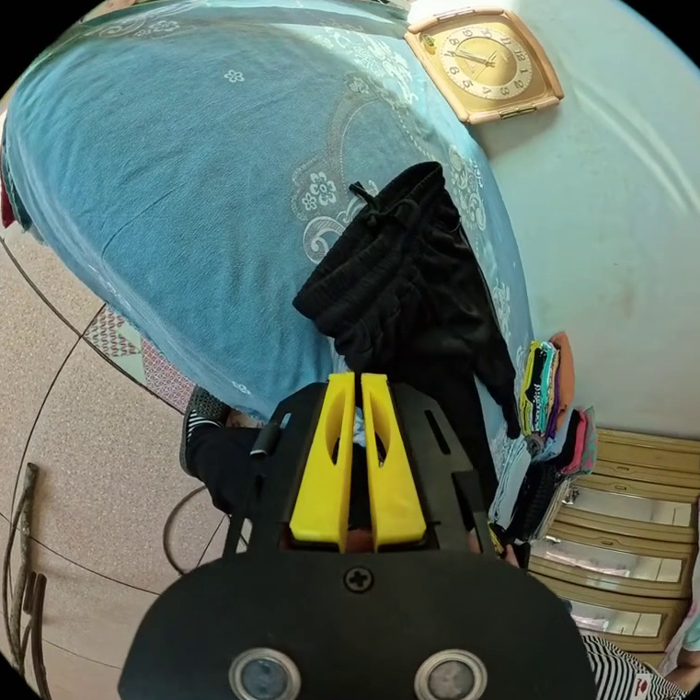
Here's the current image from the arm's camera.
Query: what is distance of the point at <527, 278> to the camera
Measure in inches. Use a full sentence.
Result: Looking through the camera, the point at <527, 278> is about 40.2 in away.
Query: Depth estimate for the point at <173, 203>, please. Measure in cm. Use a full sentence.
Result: From the viewpoint of this photo, the point at <173, 203> is 16.8 cm away.
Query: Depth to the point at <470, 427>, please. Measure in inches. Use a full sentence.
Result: The range from the camera to the point at <470, 427> is 21.6 in.
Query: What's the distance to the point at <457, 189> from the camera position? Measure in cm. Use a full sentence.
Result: Along the camera's viewing axis, the point at <457, 189> is 54.5 cm out.
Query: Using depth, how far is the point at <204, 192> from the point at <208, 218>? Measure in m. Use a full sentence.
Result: Measured in 3D, the distance from the point at <204, 192> to the point at <208, 218> is 0.026 m.
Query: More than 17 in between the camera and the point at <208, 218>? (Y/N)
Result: N.
